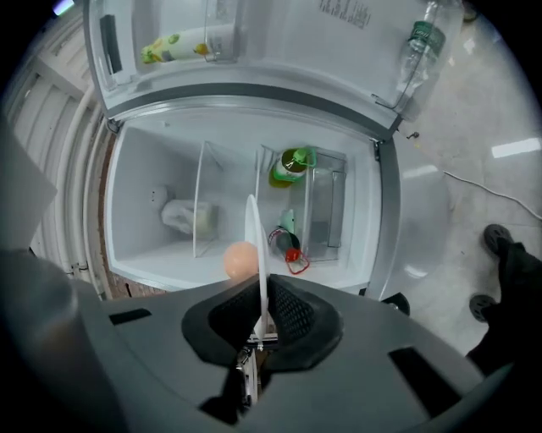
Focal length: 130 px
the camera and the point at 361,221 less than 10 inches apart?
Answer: No.
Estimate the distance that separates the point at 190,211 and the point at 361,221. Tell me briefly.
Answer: Straight line: 24.7 inches.
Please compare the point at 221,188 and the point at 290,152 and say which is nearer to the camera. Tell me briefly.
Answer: The point at 290,152.
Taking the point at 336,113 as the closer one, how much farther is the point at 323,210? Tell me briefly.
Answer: Close to 7.8 inches.
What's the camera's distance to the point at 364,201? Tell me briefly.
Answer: 13.2 inches.
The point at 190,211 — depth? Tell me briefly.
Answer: Close to 19.1 inches.
